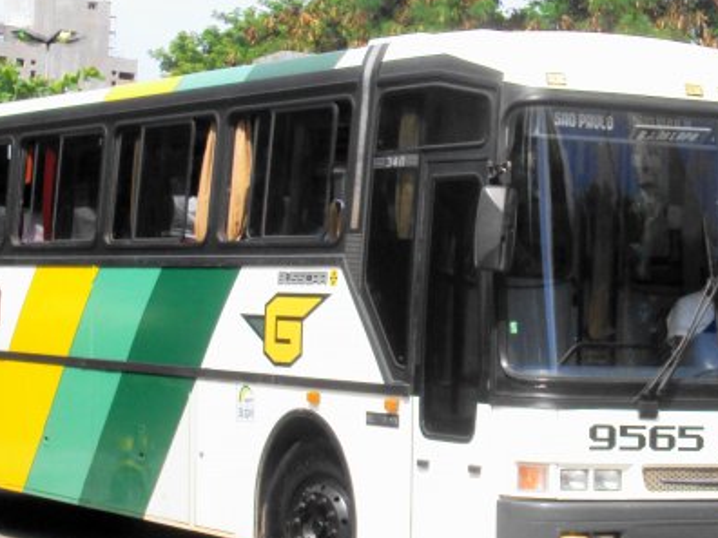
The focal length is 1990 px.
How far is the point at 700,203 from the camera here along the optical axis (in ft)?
33.9

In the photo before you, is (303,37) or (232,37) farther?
(232,37)

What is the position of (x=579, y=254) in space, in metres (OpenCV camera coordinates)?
(1.11, -0.07, 10.01)

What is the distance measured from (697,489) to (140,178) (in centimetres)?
503

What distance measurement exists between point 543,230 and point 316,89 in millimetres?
2350

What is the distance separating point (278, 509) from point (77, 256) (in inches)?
130

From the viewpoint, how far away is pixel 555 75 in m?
10.2

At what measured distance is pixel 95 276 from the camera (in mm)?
14062

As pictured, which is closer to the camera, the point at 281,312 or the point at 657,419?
the point at 657,419

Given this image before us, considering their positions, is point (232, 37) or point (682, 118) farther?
point (232, 37)

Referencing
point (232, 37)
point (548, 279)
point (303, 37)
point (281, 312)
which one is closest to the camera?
point (548, 279)

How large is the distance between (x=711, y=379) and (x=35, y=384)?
638cm

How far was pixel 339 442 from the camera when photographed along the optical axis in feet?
37.1

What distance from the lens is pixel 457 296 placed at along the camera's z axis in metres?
10.4

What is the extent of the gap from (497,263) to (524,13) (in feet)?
45.6

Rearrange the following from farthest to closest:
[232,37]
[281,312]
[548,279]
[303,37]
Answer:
[232,37], [303,37], [281,312], [548,279]

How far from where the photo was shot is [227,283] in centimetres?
1246

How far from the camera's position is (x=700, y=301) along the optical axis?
10.2 meters

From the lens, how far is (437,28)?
2276cm

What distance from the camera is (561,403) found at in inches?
389

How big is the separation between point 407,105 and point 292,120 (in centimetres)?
120

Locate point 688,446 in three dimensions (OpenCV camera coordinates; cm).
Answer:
(169, 91, 1017)

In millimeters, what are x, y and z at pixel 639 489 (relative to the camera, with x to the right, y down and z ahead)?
(1421, 1122, 10062)
